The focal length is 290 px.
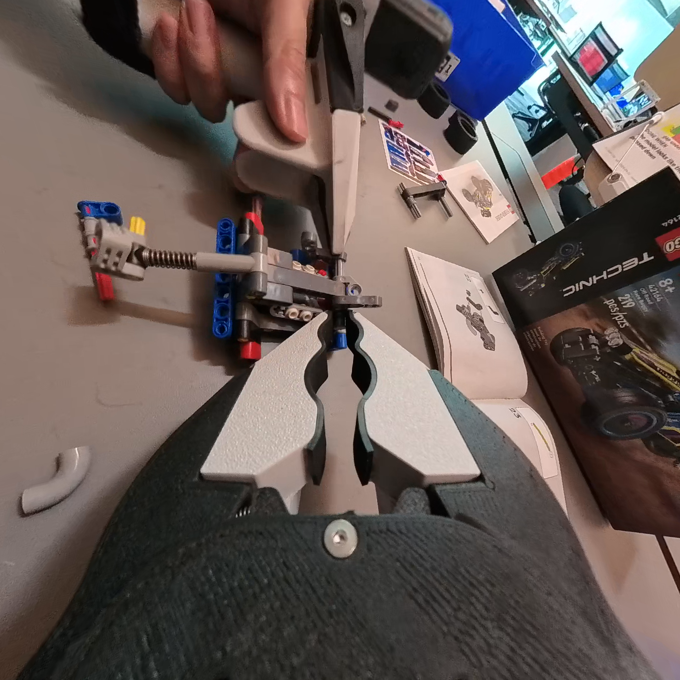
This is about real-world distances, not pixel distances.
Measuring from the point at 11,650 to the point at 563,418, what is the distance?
1.168 ft

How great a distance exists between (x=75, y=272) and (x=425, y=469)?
0.510 ft

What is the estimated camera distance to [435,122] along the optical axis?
40.3cm

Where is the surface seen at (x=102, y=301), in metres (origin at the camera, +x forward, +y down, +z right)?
(0.123, -0.017, -0.102)

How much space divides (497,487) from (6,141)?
0.23 m

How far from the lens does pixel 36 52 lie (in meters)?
0.15

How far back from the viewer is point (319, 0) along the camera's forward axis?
133 millimetres

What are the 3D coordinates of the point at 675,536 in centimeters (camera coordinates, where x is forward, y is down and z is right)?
(21.7, 14.9, 25.5)

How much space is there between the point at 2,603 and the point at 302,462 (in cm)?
10.1

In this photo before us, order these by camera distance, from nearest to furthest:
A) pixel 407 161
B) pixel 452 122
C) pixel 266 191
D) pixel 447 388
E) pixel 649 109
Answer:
pixel 447 388 < pixel 266 191 < pixel 407 161 < pixel 452 122 < pixel 649 109

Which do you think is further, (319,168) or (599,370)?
(599,370)

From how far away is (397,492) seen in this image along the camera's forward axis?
0.230ft

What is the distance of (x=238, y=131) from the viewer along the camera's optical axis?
13.1 centimetres

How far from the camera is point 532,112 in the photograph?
4004 mm

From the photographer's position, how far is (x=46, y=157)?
13.3 centimetres

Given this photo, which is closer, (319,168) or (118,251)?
(118,251)

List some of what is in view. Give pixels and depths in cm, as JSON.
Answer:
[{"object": "box", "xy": [588, 368], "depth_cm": 24.8}, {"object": "grey table", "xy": [110, 386], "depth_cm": 11.4}, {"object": "open booklet", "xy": [474, 320], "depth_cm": 24.6}]

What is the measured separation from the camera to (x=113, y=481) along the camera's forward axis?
10.5cm
